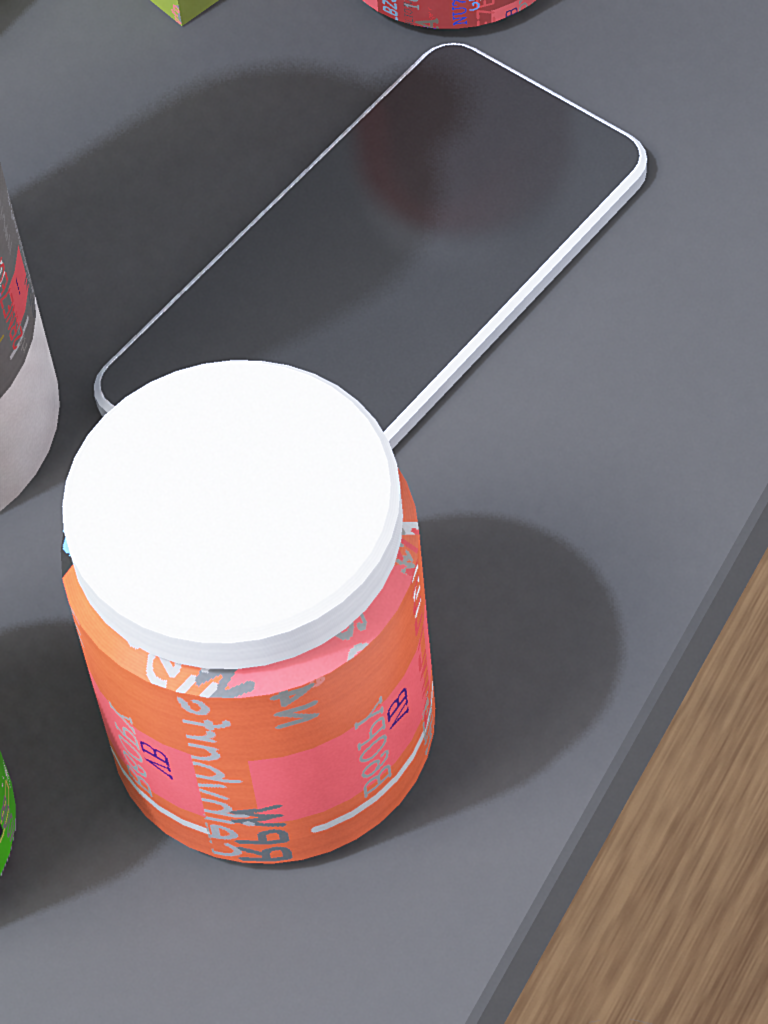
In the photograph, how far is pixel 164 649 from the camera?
2.052 feet

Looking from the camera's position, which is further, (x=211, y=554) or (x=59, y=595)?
(x=59, y=595)

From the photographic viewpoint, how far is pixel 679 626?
73.4cm

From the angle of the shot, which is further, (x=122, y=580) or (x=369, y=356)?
(x=369, y=356)

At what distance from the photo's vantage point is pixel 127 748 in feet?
2.223

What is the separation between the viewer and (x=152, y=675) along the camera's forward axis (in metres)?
0.634

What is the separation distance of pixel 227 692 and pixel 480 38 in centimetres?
28.5

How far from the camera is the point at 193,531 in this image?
63.1 cm

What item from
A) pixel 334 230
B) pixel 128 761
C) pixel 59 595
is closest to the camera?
pixel 128 761

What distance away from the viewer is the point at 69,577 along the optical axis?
0.648 m

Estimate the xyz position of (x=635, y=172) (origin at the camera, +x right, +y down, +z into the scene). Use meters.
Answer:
(0.069, -0.094, 0.805)

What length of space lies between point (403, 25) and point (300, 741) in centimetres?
27.8

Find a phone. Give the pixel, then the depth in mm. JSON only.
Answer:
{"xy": [402, 242], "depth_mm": 796}

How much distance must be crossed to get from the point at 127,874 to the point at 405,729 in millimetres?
80

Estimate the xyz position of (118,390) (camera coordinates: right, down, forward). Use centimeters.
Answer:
(-7.0, -3.2, 77.4)

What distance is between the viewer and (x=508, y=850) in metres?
0.702

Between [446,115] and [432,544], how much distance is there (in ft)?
0.452

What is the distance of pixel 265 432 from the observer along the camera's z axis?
2.113ft
